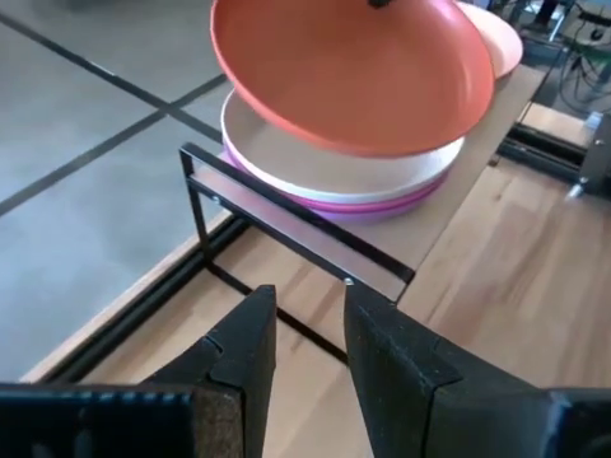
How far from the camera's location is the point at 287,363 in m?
0.402

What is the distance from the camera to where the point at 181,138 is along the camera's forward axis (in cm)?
201.8

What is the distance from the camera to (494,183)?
0.604 metres

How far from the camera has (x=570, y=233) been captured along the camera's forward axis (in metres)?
0.550

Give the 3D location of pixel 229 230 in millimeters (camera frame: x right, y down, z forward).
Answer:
(-91, 2, 488)

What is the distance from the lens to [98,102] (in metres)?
2.163

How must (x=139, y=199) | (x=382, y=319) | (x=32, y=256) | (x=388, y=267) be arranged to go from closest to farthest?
(x=382, y=319) < (x=388, y=267) < (x=32, y=256) < (x=139, y=199)

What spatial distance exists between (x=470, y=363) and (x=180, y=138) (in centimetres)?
211.1

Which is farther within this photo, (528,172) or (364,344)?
(528,172)

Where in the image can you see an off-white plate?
(341, 160)

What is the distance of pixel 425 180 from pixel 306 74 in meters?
0.116

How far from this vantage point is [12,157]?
71.98 inches

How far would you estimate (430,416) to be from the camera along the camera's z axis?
2.43 inches

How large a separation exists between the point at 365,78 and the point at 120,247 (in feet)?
4.828

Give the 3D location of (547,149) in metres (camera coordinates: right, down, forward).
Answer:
(0.368, -0.121, 0.650)

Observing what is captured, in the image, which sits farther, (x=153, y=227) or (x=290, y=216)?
(x=153, y=227)

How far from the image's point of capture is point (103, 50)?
2539mm

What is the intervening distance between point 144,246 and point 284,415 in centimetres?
134.4
